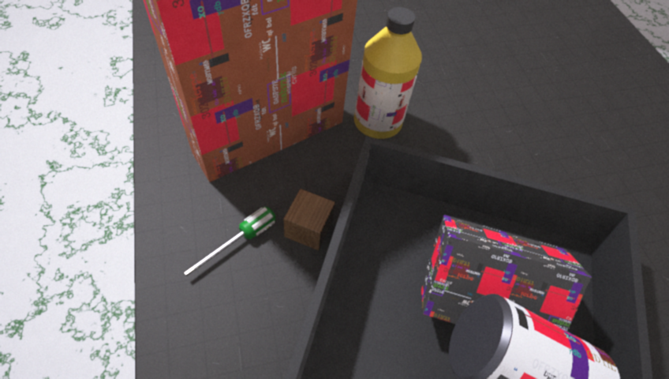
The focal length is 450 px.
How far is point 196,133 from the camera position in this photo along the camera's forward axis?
0.472 metres

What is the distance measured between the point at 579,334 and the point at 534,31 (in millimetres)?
518

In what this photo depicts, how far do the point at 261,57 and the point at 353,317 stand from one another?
0.282m

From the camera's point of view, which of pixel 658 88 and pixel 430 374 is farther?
pixel 658 88

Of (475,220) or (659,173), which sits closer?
(475,220)

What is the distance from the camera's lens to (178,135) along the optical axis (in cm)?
58.5

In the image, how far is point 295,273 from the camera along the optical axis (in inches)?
19.36

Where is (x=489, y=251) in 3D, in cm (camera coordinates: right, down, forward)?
(14.0, 5.6, 40.4)

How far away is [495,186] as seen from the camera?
0.502 m

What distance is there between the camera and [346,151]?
0.590 meters

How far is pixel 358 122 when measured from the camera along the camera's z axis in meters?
0.605

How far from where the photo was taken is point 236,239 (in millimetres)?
495

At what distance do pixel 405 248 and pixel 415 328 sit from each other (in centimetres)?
9.1

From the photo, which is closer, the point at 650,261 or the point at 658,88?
the point at 650,261

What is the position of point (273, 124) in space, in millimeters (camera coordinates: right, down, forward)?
(-73, -78, 534)

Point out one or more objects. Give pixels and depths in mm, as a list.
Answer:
- bottle [387,76]: 515 mm
- cube [308,219]: 481 mm
- screwdriver [246,230]: 493 mm
- box [501,271]: 406 mm

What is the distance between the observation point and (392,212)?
54.0 cm

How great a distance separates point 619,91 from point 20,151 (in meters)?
1.552
